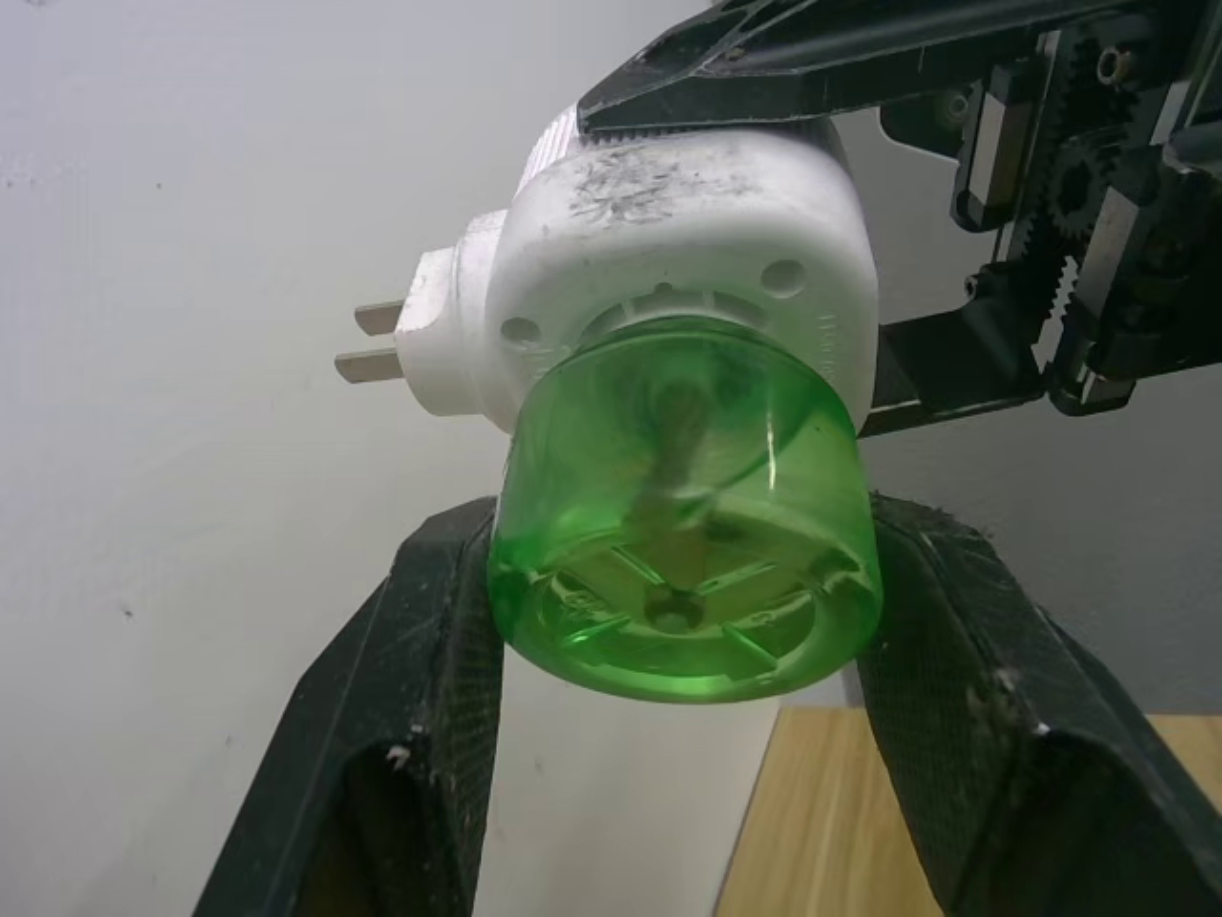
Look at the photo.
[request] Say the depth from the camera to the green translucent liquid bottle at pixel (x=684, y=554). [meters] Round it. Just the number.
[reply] 0.07
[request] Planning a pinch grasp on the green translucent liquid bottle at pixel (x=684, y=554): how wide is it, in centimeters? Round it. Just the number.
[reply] 4
